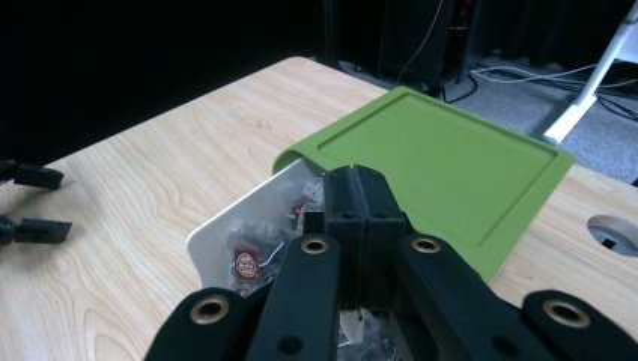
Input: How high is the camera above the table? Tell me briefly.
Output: The camera is 26.3 cm above the table.
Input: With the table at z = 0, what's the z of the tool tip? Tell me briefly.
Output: To bring its tips level with the table, the hand must descend 18.1 cm.
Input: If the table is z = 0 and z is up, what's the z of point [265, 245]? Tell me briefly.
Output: Measured up from the table, point [265, 245] is at 9.6 cm.
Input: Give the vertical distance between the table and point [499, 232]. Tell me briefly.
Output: Relative to the table, the height of point [499, 232] is 12.8 cm.
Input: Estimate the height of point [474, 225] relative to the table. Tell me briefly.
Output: Relative to the table, the height of point [474, 225] is 12.6 cm.
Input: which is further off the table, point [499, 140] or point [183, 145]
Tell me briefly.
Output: Of point [499, 140] and point [183, 145], point [499, 140] is higher.
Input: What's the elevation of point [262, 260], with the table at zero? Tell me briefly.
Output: Measured up from the table, point [262, 260] is at 9.4 cm.
